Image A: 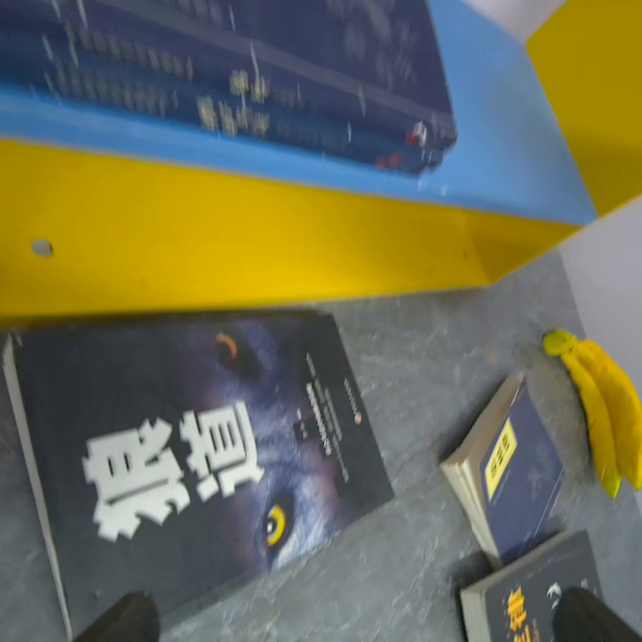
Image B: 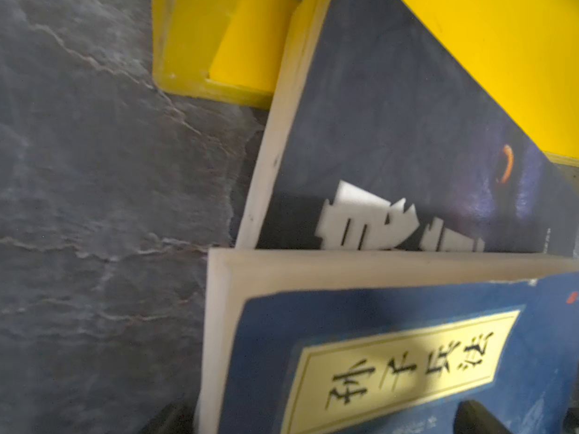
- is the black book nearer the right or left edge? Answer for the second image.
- right
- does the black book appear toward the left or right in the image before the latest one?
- left
